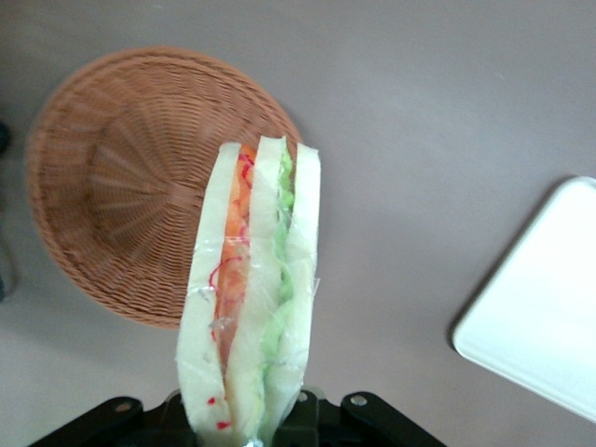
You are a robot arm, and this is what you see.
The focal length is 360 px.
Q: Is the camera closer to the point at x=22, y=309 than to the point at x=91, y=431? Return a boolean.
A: false
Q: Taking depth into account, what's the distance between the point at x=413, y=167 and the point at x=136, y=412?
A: 0.382 m
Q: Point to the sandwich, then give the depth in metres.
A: x=249, y=298, 0.098 m
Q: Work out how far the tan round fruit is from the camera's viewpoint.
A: tan round fruit not found
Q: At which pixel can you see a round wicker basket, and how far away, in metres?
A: x=121, y=186, 0.405 m
